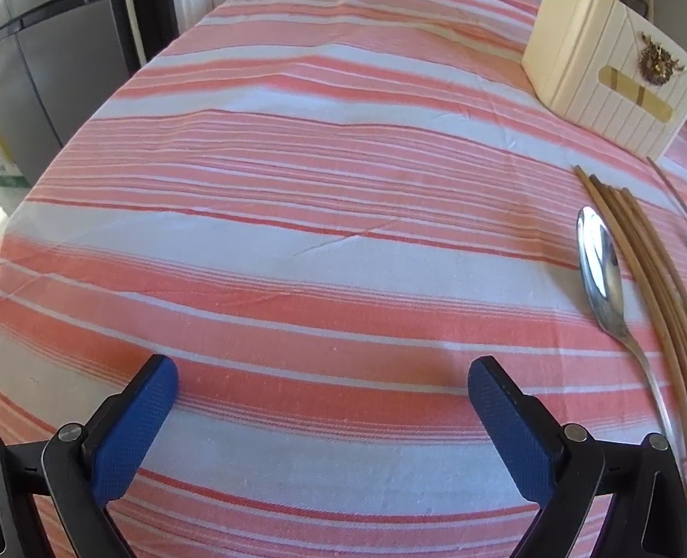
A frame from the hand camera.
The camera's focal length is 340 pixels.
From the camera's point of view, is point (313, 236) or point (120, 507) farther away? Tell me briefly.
Point (313, 236) is the more distant one.
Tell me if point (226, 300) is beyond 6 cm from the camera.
yep
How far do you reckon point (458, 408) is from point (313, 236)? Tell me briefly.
Approximately 8.7 cm.
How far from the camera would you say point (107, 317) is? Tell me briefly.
It's 11.2 cm away.
